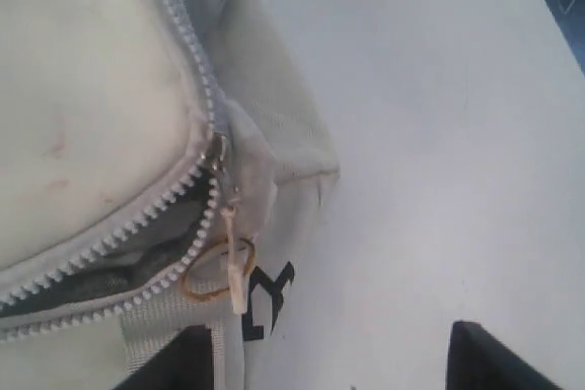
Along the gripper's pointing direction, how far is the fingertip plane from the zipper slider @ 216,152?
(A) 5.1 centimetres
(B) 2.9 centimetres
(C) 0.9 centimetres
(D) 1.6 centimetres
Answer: A
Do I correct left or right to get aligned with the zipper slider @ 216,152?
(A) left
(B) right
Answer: A
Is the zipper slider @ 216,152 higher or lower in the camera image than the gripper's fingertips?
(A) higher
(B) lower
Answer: A
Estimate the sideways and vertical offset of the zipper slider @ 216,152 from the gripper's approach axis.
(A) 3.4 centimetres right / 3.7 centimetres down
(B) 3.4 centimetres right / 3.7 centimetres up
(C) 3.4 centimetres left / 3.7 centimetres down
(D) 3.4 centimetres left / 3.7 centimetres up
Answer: D
